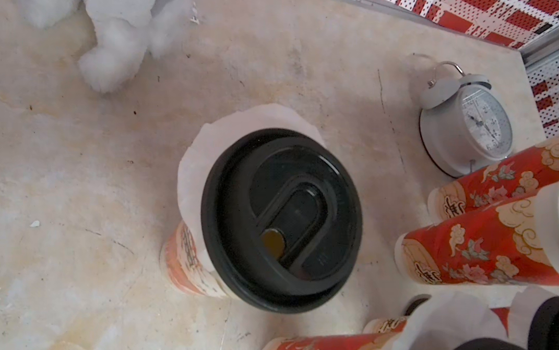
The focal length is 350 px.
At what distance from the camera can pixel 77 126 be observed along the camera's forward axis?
0.306 meters

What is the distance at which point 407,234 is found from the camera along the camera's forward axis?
18.17 inches

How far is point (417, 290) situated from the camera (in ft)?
1.518

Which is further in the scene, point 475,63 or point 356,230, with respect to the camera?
point 475,63

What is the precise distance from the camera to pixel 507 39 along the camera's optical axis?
0.787 m

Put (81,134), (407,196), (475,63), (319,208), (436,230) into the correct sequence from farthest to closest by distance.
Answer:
(475,63)
(407,196)
(436,230)
(81,134)
(319,208)

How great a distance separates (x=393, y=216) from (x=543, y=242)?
16.6 centimetres

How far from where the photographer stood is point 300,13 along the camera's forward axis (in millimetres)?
513

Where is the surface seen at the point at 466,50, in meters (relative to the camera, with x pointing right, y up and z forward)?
(0.299, 0.190, 0.688)

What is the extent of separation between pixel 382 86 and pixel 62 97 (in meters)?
0.422

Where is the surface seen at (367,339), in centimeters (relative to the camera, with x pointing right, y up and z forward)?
(5.5, -10.0, 23.8)

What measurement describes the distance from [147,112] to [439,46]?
504 millimetres

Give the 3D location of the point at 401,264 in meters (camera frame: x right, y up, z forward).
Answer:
(0.140, -0.102, 0.454)

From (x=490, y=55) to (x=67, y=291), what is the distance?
2.486ft

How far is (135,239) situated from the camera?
0.302 meters

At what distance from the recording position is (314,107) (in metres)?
0.473

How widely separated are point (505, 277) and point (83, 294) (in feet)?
1.240

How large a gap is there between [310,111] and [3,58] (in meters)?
0.339

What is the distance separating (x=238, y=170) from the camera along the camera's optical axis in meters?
0.163

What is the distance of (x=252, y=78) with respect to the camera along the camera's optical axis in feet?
1.428

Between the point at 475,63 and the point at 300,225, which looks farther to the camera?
the point at 475,63

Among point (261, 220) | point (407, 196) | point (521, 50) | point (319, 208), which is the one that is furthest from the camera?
point (521, 50)

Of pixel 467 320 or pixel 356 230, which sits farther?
pixel 467 320
